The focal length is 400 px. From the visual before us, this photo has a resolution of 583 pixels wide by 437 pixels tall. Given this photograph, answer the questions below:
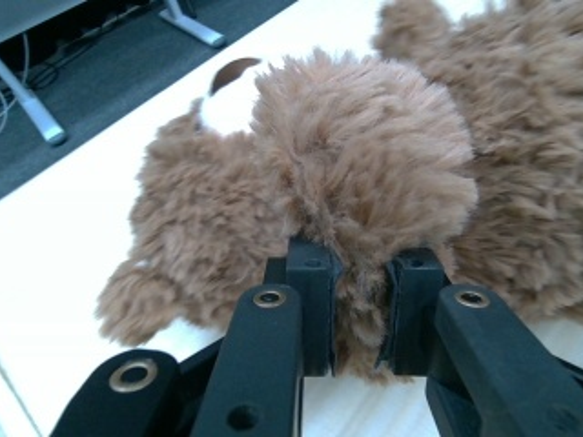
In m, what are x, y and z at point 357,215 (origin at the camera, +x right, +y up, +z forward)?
(0.017, 0.001, 0.101)

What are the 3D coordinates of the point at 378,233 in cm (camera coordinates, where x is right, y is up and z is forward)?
(2.2, -0.4, 9.8)

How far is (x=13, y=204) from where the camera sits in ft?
1.123

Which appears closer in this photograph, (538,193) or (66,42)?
(538,193)

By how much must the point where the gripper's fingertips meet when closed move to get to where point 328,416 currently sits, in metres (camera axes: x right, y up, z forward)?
(0.002, -0.089, 0.079)

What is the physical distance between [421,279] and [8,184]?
5.520ft

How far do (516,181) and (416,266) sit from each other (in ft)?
0.288

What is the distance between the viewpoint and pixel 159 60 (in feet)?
5.731

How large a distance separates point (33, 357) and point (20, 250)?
0.096m

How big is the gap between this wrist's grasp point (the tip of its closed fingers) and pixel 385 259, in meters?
0.019

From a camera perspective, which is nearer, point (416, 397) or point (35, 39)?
point (416, 397)

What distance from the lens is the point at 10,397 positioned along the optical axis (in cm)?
23.4

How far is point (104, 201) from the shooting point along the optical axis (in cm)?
32.0

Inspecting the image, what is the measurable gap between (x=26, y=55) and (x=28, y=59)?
1.6 cm

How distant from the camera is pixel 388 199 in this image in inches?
3.91

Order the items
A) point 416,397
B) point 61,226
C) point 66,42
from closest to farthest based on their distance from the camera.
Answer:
point 416,397 → point 61,226 → point 66,42

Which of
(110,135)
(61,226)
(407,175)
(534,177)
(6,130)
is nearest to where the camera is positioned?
(407,175)

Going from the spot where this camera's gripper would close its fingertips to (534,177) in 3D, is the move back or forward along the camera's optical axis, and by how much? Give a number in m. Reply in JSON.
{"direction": "forward", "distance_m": 0.034}

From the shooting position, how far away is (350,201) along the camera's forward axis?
0.102 m

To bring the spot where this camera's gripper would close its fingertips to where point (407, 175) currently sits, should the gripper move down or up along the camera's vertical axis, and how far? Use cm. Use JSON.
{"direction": "up", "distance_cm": 1.9}

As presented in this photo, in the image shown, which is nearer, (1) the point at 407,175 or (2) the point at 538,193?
(1) the point at 407,175

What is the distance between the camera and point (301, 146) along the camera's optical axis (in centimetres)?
10.8

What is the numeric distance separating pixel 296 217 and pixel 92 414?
0.064 metres

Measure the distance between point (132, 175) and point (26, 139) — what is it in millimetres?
1546

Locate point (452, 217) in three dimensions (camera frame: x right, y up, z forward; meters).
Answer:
(0.041, 0.000, 0.098)

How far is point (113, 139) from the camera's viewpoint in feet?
1.206

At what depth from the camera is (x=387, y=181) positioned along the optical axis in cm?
10.0
